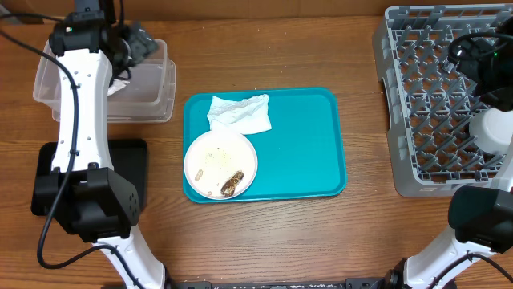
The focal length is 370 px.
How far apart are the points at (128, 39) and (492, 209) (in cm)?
65.3
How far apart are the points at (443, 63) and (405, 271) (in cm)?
38.1
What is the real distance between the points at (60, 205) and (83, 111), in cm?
12.4
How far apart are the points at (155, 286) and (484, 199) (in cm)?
53.5
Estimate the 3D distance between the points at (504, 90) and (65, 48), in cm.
68.8
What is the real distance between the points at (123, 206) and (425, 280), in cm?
51.5
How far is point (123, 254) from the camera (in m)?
0.563
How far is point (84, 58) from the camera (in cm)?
51.0
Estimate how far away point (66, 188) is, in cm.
50.0
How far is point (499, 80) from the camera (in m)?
0.576
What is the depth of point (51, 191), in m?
0.446
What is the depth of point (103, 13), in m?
0.578
